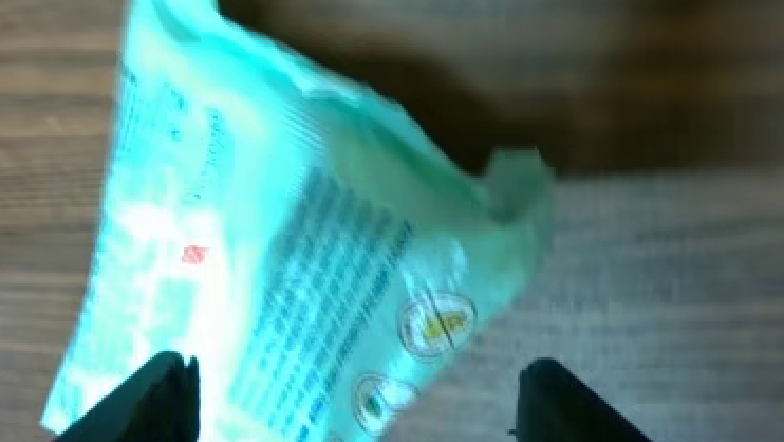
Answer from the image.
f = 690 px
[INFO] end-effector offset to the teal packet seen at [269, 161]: left by 0.02 metres, up by 0.02 metres, forward by 0.03 metres
